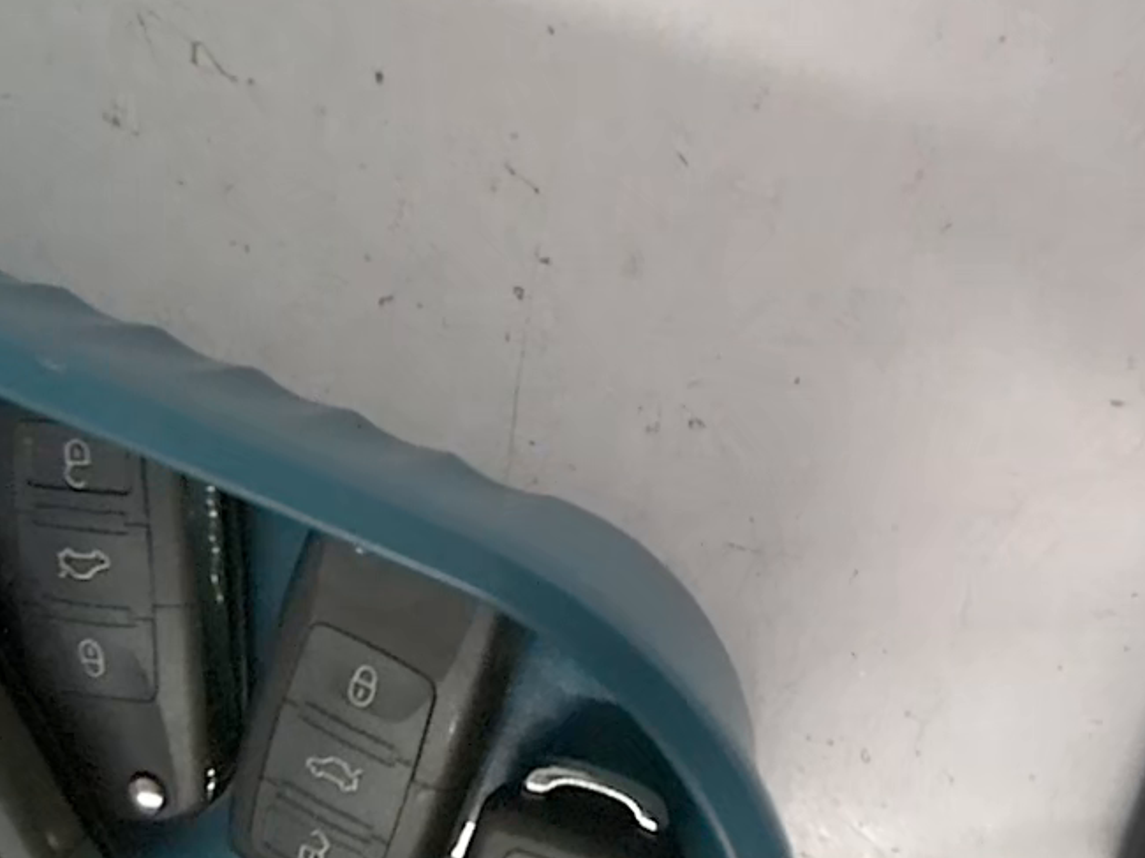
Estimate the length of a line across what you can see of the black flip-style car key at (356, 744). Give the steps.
Actual span ≈ 3.2 cm
Opposite edges: (258, 710), (469, 784)
Span in pixels = √((469 − 258)² + (784 − 710)²) = 224 px
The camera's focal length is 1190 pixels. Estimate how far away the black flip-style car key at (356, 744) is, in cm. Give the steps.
Distance from the camera = focal length × actual span ÷ span in pixels = 1190 × 3.2 ÷ 224 = 17.0 cm
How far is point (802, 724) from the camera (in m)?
0.180
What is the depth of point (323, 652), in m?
0.166
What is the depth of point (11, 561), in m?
0.169
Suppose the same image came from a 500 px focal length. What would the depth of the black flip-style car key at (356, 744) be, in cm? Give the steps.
Distance from the camera = focal length × actual span ÷ span in pixels = 500 × 3.2 ÷ 224 = 7.1 cm
